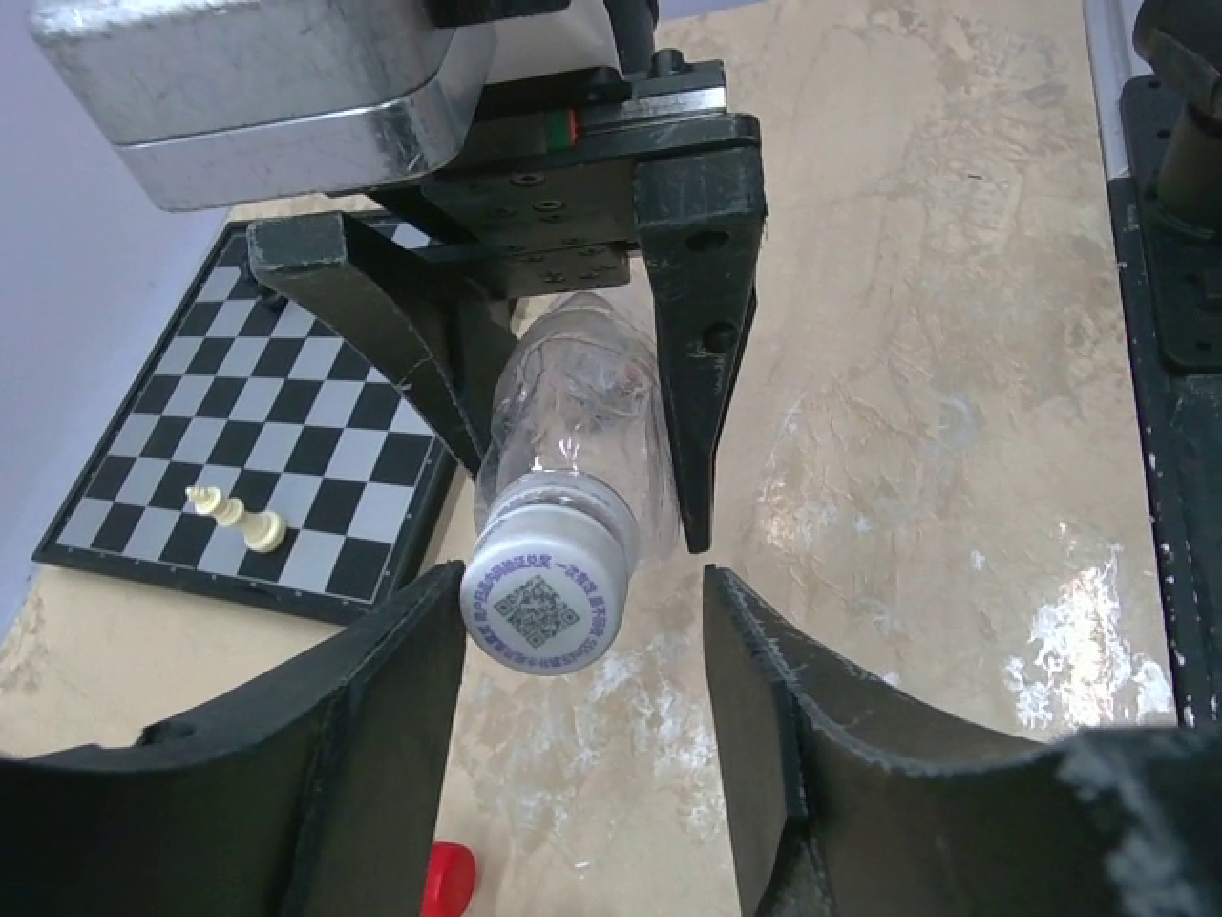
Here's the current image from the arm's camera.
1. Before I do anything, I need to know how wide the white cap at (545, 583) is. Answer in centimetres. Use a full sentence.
For the white cap at (545, 583), the width is 2.9 cm.
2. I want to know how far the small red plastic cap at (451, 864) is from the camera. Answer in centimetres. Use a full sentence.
The camera is separated from the small red plastic cap at (451, 864) by 31.8 cm.
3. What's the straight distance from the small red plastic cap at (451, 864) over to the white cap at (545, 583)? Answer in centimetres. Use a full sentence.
From the small red plastic cap at (451, 864) to the white cap at (545, 583) it is 24.6 cm.
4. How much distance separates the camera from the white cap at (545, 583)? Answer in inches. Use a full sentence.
The white cap at (545, 583) appears at a camera distance of 5.2 in.
